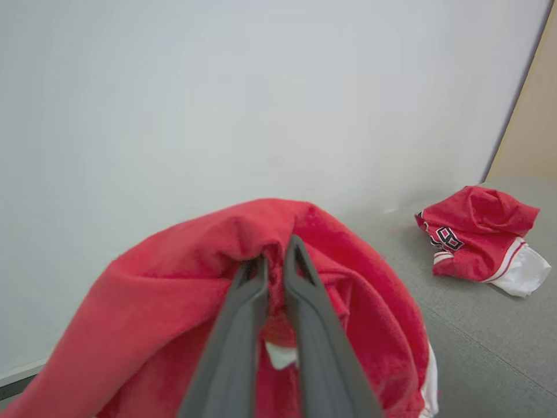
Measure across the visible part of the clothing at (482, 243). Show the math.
Actual span ≈ 15.1 cm
Endpoints: (473, 280), (495, 190)
Span in pixels = √((495 − 473)² + (280 − 190)²) = 93 px
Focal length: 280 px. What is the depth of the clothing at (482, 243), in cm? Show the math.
Distance = focal length × actual span / span in pixels = 280 × 15.1 / 93 = 45.5 cm
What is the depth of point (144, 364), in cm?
9.1
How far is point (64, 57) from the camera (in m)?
0.409
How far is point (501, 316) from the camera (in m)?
0.409
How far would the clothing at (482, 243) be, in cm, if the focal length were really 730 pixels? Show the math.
Distance = focal length × actual span / span in pixels = 730 × 15.1 / 93 = 118.5 cm
